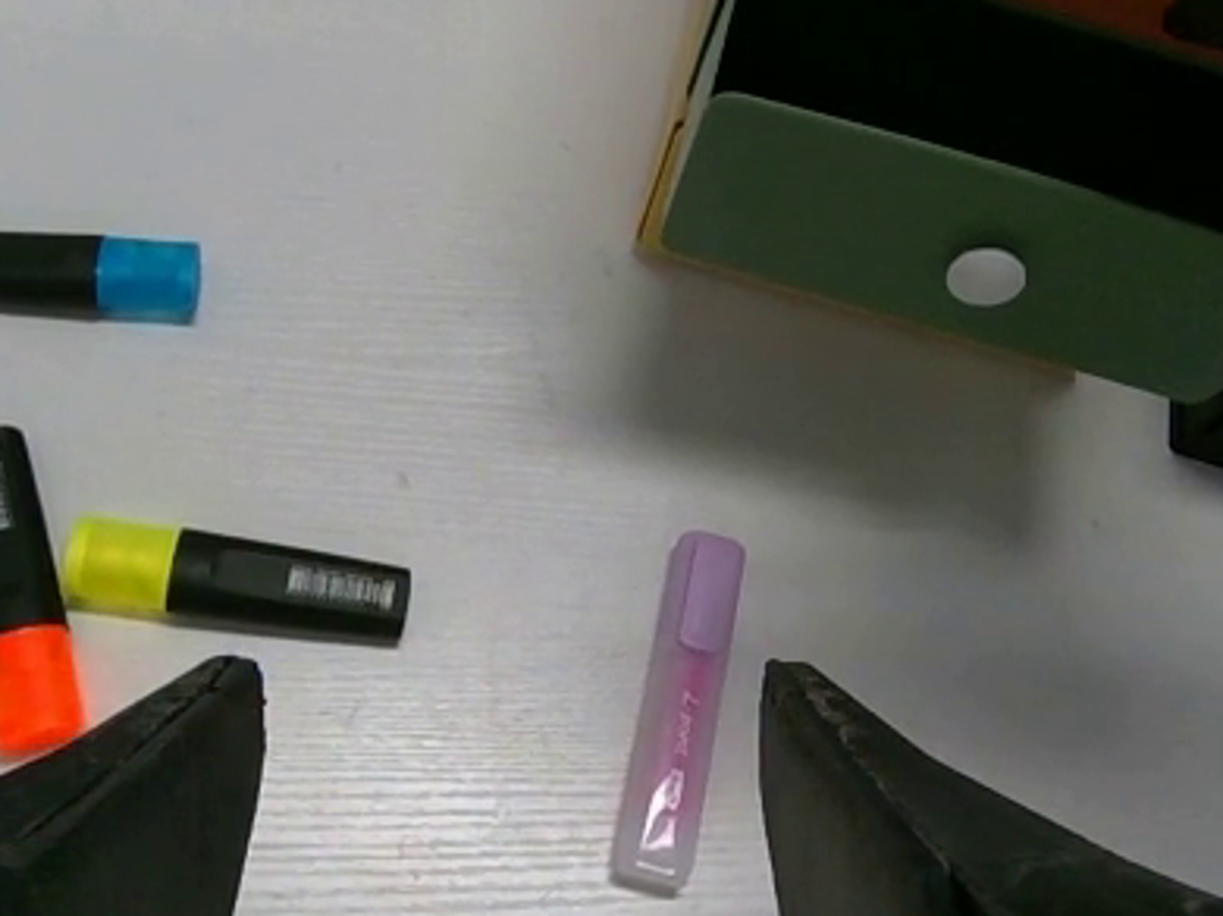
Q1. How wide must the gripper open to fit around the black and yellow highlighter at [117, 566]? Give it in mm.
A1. 25 millimeters

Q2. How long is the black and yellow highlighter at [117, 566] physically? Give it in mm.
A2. 104 millimeters

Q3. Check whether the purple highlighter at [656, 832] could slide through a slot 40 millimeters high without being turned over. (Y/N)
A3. Y

